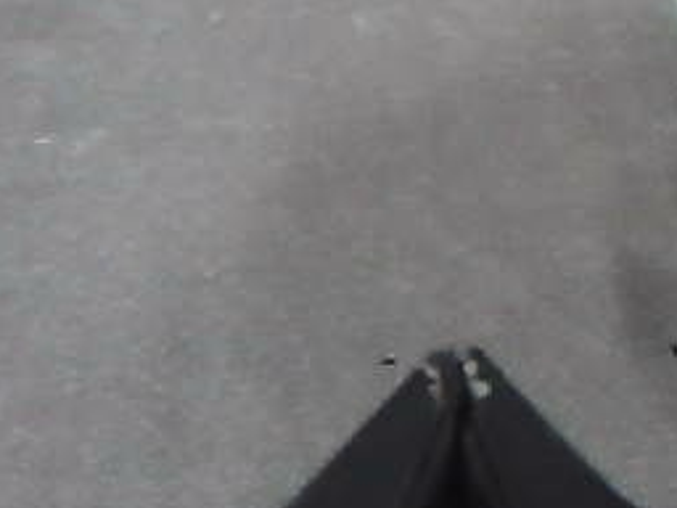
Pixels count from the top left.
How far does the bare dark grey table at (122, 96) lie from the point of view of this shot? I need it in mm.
Roughly 429 mm.
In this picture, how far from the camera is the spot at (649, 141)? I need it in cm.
Its depth is about 37.4 cm.
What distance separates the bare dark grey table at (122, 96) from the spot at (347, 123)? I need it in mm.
The distance is about 85 mm.
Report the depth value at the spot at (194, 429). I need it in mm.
298 mm from the camera.
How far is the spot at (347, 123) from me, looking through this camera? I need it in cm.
Roughly 40.0 cm.
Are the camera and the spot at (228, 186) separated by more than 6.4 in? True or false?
true
